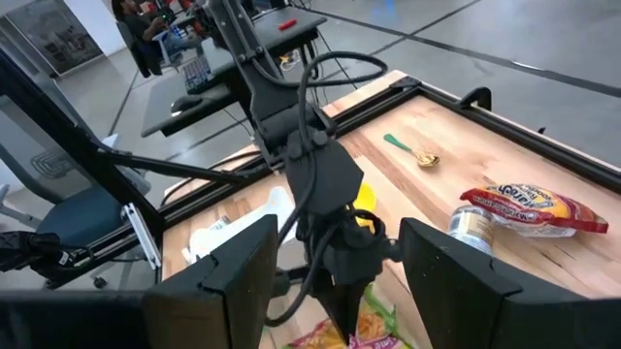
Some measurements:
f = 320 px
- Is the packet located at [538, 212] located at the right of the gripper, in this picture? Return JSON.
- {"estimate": true}
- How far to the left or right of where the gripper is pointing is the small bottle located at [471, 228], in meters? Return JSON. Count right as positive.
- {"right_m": 0.205}
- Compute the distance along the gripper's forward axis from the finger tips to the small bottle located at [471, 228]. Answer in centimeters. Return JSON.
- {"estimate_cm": 27.4}
